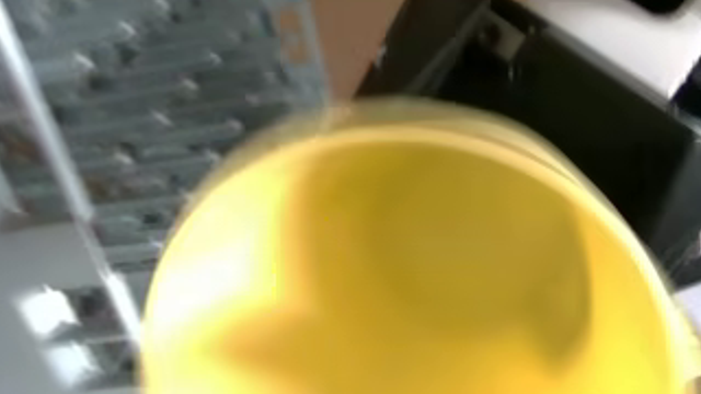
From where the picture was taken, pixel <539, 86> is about 185 mm away.
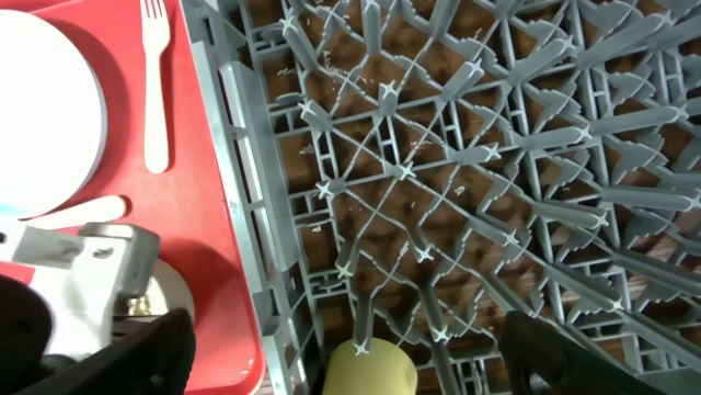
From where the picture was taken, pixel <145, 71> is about 320 mm away.
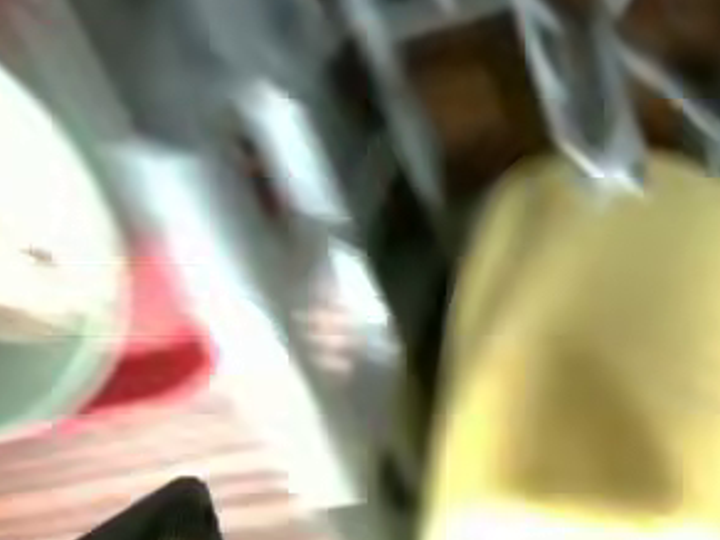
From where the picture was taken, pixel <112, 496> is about 274 mm away.
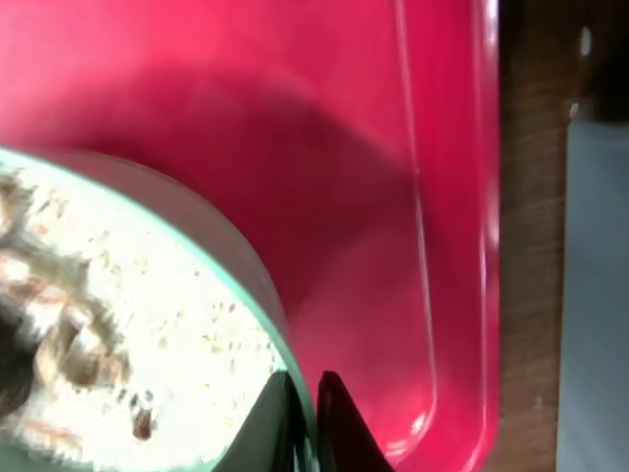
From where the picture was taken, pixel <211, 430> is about 113 mm away.
